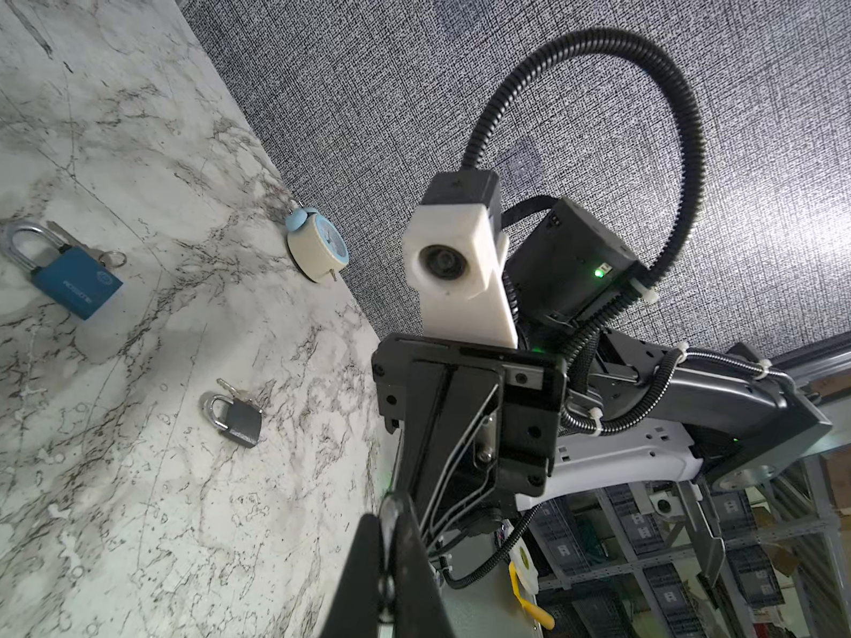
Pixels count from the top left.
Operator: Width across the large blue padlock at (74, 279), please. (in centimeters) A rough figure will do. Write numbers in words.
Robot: three centimetres
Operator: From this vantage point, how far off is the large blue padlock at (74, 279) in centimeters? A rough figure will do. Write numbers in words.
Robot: twenty-three centimetres
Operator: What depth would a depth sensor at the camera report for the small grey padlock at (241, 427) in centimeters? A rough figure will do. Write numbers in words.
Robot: thirty centimetres
